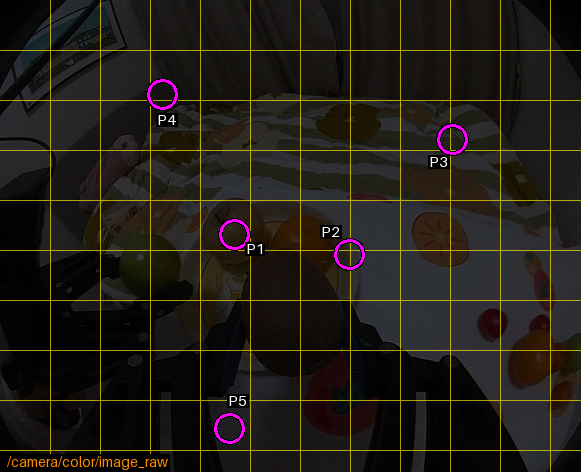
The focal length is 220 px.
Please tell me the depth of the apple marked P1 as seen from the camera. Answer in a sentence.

The apple marked P1 appears at a camera distance of 21.2 cm.

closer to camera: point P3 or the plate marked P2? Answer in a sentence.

For point P3 versus the plate marked P2, closer to the camera is the plate marked P2.

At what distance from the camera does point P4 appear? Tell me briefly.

From the lens, point P4 is about 98.4 cm away.

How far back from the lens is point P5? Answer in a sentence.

From the viewpoint of this photo, point P5 is 15.7 cm away.

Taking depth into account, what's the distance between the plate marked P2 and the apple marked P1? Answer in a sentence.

Between the plate marked P2 and the apple marked P1, the distance is 11.2 cm.

